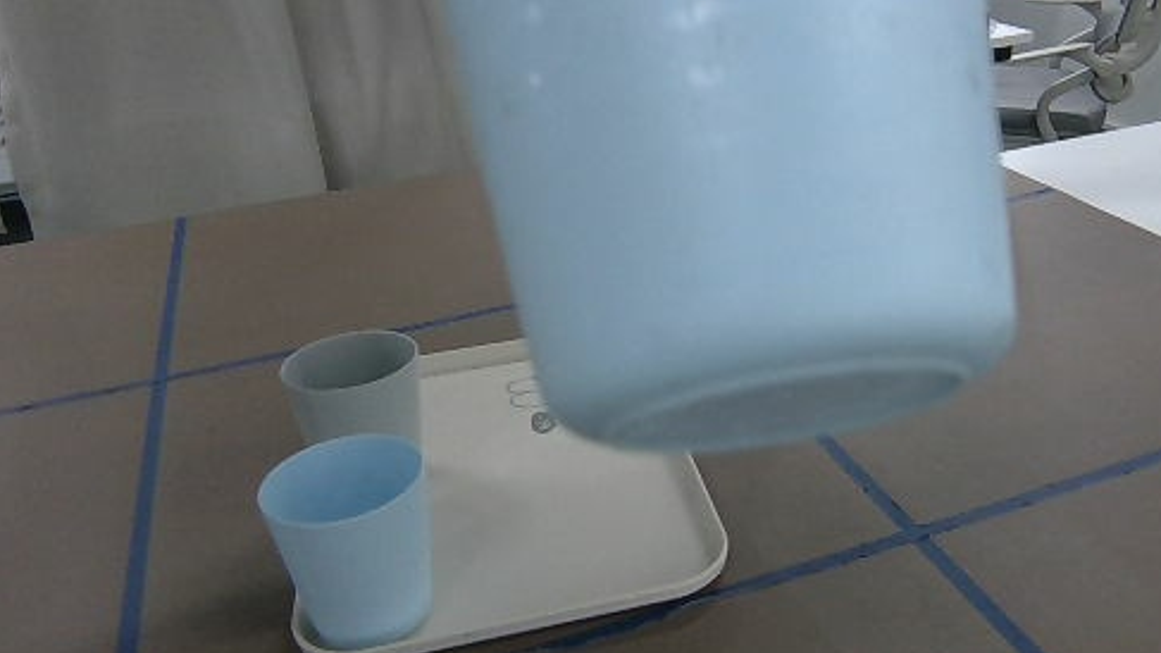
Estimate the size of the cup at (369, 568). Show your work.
Actual size: about 10.1 cm
Opposite edges: (327, 443), (393, 639)
Apparent size = sqrt((393 - 327)^2 + (639 - 443)^2) = 207 px
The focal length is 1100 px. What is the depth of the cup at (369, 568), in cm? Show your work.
Depth = focal length * actual size / apparent size = 1100 * 10.1 / 207 = 53.7 cm
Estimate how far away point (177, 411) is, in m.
0.780
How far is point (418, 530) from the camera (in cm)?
52.9
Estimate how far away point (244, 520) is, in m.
0.650
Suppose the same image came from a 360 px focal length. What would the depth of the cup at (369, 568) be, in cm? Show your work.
Depth = focal length * actual size / apparent size = 360 * 10.1 / 207 = 17.6 cm
